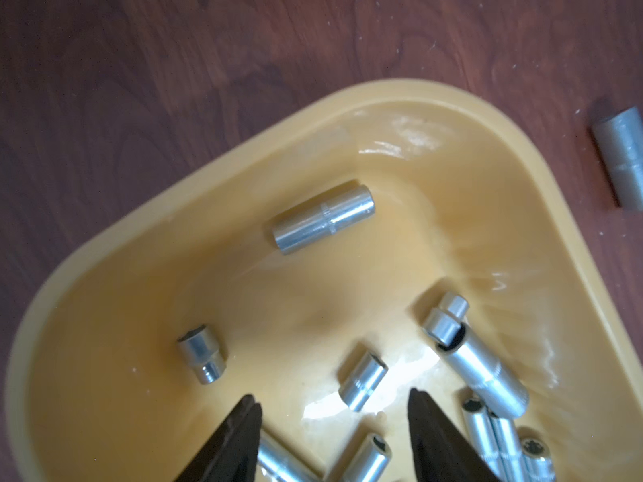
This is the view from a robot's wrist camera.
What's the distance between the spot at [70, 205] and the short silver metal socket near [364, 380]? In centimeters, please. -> 16.4 cm
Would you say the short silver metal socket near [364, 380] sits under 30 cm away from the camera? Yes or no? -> yes
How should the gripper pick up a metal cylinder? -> Grip it firmly across its sides.
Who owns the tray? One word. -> Unknown
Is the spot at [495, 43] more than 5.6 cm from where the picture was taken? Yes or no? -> yes
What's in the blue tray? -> The tray is yellow, not blue, and it holds silver metal cylinders.
